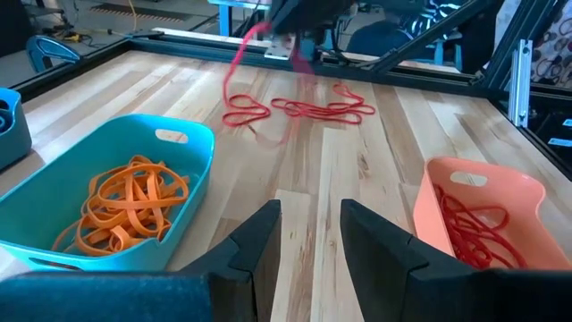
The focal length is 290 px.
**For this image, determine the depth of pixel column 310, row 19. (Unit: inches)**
roughly 10 in

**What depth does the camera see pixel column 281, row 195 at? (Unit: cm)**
roughly 29 cm

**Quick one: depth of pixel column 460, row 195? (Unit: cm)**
roughly 28 cm

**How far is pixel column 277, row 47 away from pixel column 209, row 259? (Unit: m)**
roughly 0.61 m

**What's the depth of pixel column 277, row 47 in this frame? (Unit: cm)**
roughly 61 cm

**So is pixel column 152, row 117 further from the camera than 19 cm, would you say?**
yes

